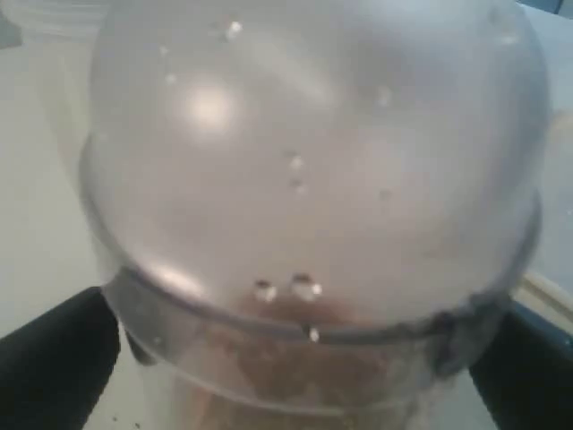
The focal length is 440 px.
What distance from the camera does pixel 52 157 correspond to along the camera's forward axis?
0.356 m

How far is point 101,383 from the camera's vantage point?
109 millimetres

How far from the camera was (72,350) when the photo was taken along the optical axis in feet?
0.315

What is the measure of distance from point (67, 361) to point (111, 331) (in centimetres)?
2.0

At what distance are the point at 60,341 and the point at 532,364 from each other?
9.7 centimetres

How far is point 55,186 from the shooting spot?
1.077 feet

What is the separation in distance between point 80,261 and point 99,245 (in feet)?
0.051

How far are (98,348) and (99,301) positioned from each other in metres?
0.011

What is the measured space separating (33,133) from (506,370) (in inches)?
15.61

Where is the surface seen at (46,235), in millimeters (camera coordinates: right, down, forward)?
(-155, 26, 289)

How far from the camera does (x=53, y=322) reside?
93 millimetres

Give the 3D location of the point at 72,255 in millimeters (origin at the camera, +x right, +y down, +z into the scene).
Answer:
(-132, 38, 276)

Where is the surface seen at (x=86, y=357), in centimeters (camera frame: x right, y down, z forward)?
(-4.6, 3.7, 10.2)

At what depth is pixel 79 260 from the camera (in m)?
0.274

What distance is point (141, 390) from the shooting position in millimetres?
213

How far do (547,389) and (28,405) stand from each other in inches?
3.86

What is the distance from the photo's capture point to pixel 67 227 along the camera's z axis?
296 millimetres

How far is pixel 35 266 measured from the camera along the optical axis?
0.267 meters
